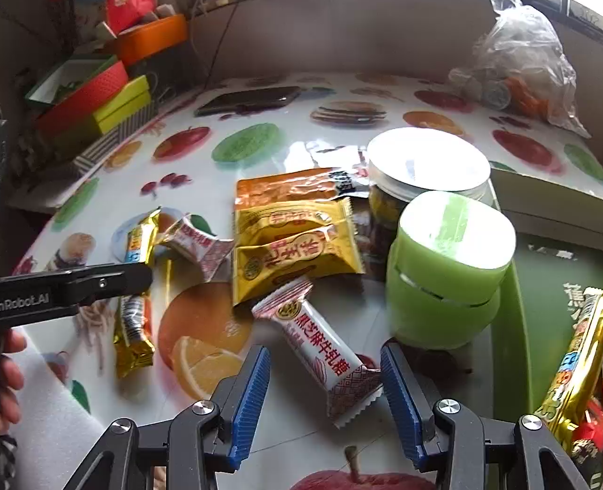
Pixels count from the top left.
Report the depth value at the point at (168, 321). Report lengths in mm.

165 mm

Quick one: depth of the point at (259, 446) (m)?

0.110 m

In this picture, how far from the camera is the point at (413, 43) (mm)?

420 mm

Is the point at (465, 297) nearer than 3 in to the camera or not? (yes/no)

no

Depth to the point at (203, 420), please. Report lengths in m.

0.064 m

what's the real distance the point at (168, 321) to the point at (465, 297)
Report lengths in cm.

16.4 cm

